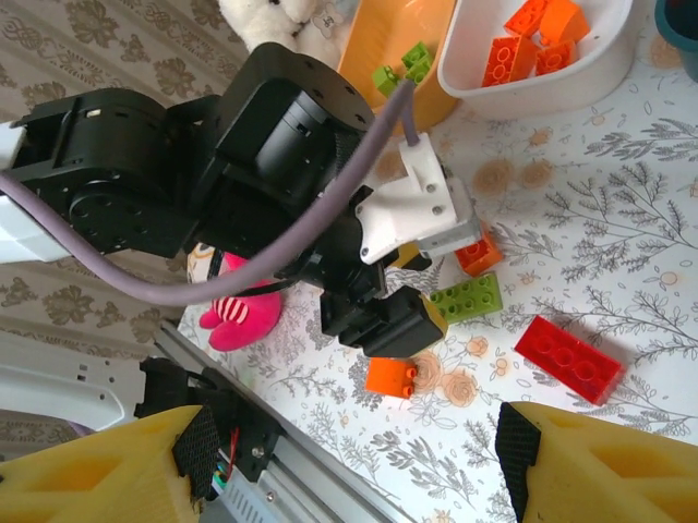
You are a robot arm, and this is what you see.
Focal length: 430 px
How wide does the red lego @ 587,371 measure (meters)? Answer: Around 0.030 m across.
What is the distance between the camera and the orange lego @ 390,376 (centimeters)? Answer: Its depth is about 38.0 cm.
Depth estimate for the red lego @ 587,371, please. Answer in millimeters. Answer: Around 279 mm.
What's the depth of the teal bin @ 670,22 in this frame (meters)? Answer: About 0.281 m from the camera.
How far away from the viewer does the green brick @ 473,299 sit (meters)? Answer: Roughly 0.366 m.
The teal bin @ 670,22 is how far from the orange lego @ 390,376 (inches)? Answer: roughly 13.1 in
